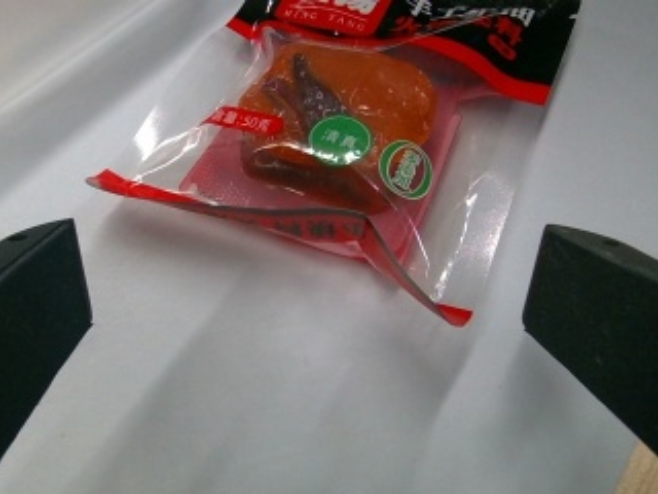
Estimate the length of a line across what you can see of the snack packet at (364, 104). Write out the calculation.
Physical size ≈ 12.3 cm
Opposite edges: (205, 43), (520, 164)
Apparent size = sqrt((520 - 205)^2 + (164 - 43)^2) = 337 px
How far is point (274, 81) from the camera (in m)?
0.137
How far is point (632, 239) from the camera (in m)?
0.126
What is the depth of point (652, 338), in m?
0.065
